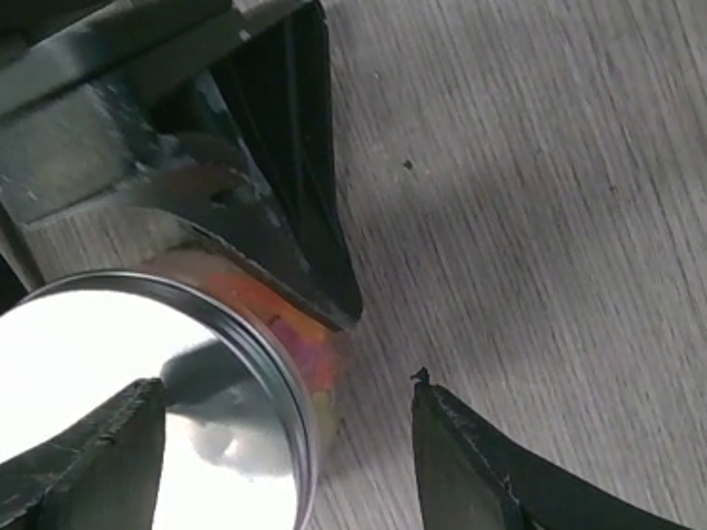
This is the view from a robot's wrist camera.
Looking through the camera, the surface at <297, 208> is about 0.164m away.
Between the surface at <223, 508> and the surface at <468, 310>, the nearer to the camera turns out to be the surface at <223, 508>.
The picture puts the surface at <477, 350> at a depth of 0.210m.
